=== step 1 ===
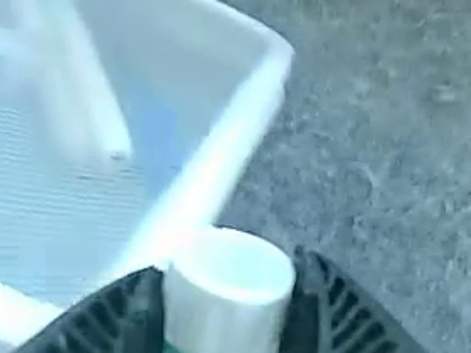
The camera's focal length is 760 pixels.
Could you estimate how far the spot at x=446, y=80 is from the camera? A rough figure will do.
31 cm
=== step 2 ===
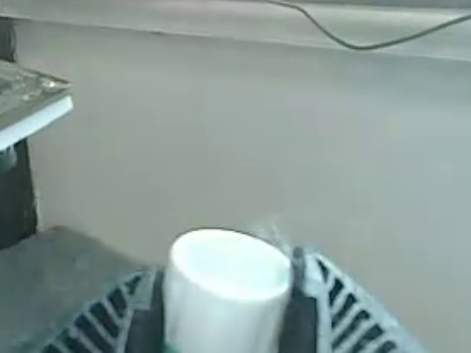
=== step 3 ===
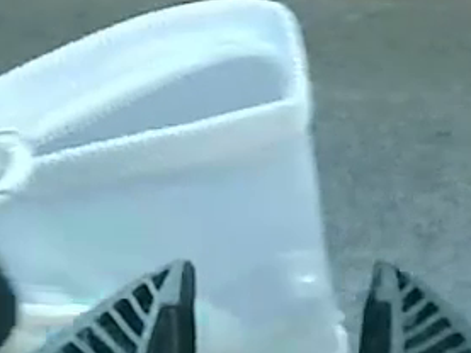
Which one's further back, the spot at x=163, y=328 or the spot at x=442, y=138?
the spot at x=442, y=138
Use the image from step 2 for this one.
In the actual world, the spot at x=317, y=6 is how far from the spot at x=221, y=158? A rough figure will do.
18 cm
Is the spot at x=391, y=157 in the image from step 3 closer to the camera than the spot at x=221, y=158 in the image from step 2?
yes
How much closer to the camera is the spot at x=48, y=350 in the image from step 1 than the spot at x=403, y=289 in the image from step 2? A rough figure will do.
46 cm
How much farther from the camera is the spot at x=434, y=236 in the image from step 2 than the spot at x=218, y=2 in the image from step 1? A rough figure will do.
21 cm
